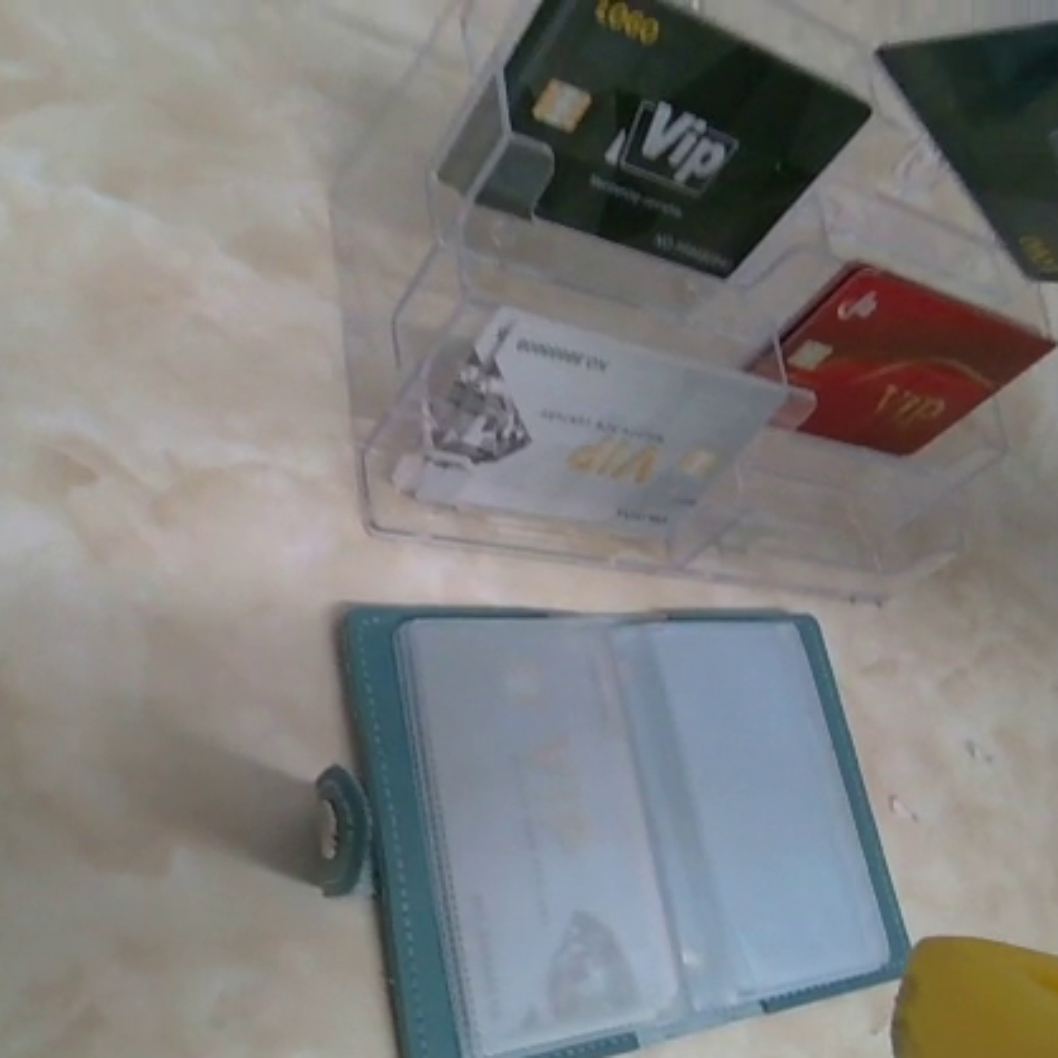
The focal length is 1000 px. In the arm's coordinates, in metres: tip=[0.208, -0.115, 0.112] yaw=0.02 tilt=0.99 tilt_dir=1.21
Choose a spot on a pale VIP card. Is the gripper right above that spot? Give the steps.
Pale VIP card: pixel (568, 423)
Where the gripper would land: (116, 1020)
Gap right in the picture ≈ 0.084 m
Gap up in the picture ≈ 0.133 m
Picture right, in the arm's axes = (cos(yaw), sin(yaw)) = (cos(0.02), sin(0.02)) = (1.000, 0.020)
Picture up, in the arm's axes = (-sin(yaw), cos(yaw)) = (-0.020, 1.000)
Move = gap right × picture right + gap up × picture up = 0.084 × (1.000, 0.020) + 0.133 × (-0.020, 1.000) = (0.081, 0.135) m
New position = tip + move = (0.208, -0.115) + (0.081, 0.135) = (0.289, 0.020) m
Distance to move = √(0.081² + 0.135²) = 0.157 m
Lined up (within 0.02 m)? 0.157 ≥ 0.02, so no
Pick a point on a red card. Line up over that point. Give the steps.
Red card: pixel (899, 360)
Where the gripper would land: (116, 1020)
Gap right in the picture ≈ 0.181 m
Gap up in the picture ≈ 0.172 m
Picture right, in the arm's axes = (cos(yaw), sin(yaw)) = (cos(0.02), sin(0.02)) = (1.000, 0.020)
Picture up, in the arm's axes = (-sin(yaw), cos(yaw)) = (-0.020, 1.000)
Move = gap right × picture right + gap up × picture up = 0.181 × (1.000, 0.020) + 0.172 × (-0.020, 1.000) = (0.178, 0.176) m
New position = tip + move = (0.208, -0.115) + (0.178, 0.176) = (0.386, 0.061) m
Distance to move = √(0.178² + 0.176²) = 0.250 m
Lined up before moving (within 0.02 m)? 0.250 ≥ 0.02, so no
